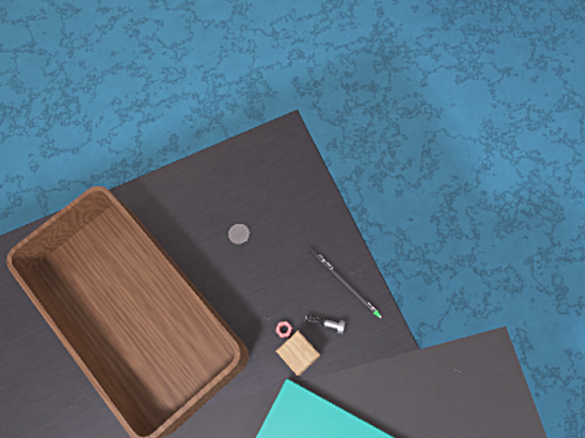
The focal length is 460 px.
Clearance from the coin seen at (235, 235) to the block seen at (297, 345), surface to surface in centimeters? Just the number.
12.9
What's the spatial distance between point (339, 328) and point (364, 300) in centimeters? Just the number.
4.4
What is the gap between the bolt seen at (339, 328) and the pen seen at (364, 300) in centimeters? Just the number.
2.9
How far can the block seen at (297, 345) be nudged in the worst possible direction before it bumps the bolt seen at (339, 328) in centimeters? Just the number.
1.5
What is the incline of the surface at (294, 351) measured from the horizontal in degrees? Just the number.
0
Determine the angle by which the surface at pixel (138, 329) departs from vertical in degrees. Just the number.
90
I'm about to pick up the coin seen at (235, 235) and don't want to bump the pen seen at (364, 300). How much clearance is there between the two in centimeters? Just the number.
7.4
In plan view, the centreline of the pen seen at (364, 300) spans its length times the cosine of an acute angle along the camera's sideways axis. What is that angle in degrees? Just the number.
46
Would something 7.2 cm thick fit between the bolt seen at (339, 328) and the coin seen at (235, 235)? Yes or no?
Yes
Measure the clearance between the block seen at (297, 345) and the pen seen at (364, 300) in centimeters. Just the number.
7.4
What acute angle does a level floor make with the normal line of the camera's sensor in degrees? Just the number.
69
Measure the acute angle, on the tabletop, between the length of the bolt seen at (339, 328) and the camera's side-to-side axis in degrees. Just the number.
16
